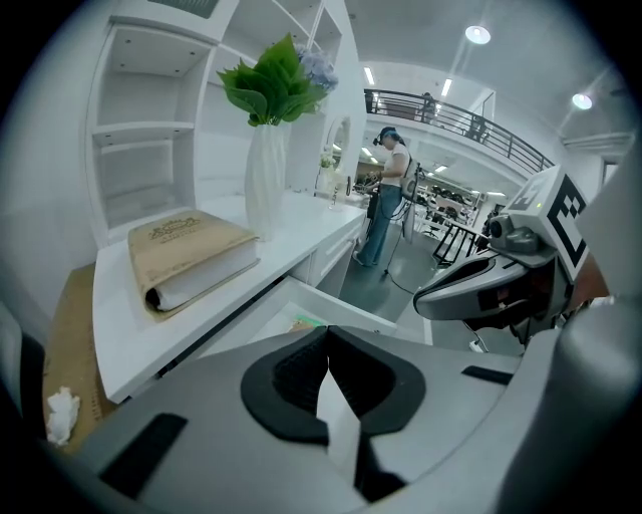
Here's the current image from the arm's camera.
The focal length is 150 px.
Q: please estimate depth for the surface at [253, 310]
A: 0.287 metres
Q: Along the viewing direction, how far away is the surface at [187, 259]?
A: 0.140 metres
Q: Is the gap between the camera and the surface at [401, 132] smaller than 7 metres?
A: Yep
